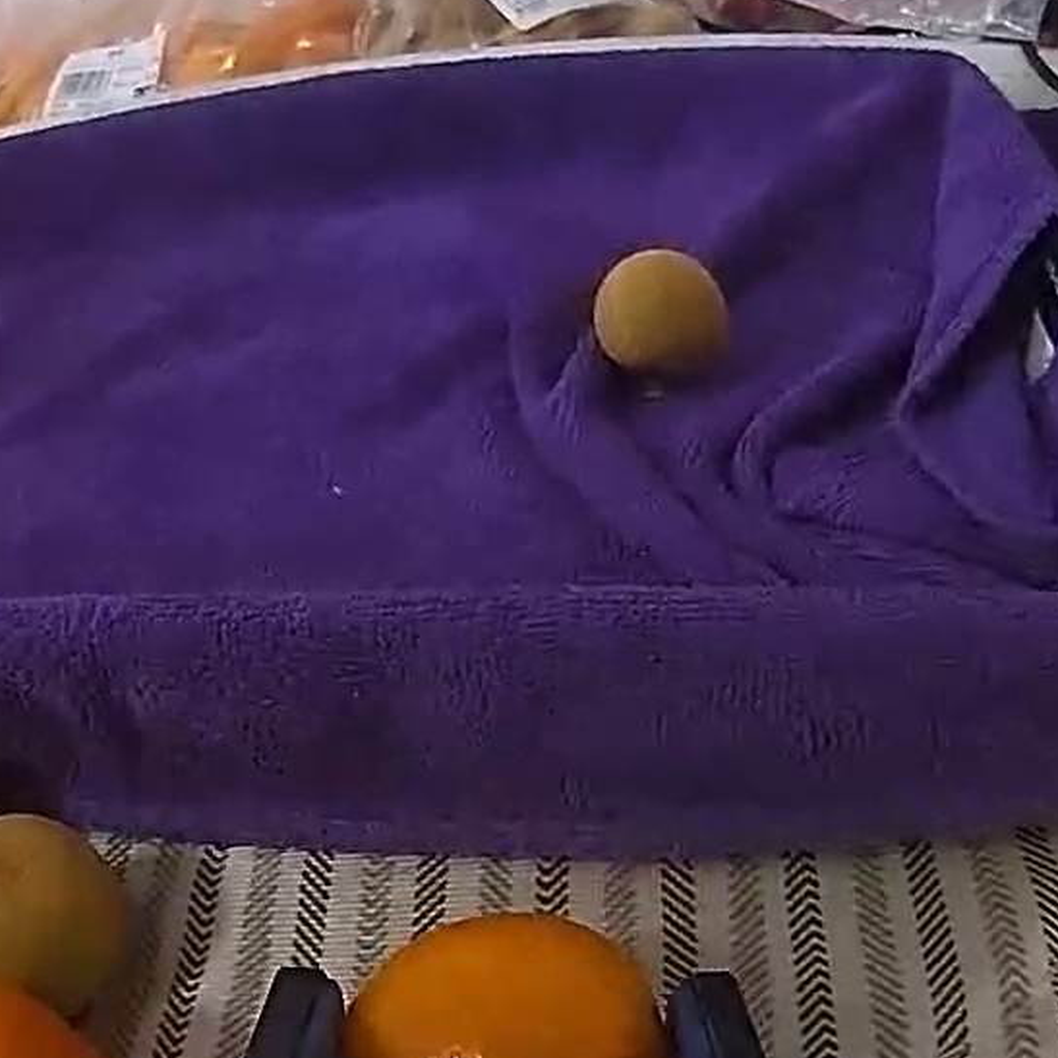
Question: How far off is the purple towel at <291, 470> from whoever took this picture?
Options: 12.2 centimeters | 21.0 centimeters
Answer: 21.0 centimeters

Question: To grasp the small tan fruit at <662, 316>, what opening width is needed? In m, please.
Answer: 0.024 meters.

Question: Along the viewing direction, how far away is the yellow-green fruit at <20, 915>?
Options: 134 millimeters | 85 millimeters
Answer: 134 millimeters

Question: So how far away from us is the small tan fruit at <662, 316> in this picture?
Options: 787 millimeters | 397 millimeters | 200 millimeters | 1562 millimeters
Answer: 200 millimeters

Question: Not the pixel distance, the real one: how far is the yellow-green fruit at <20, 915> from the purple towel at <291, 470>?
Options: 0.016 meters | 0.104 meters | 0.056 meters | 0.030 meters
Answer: 0.104 meters

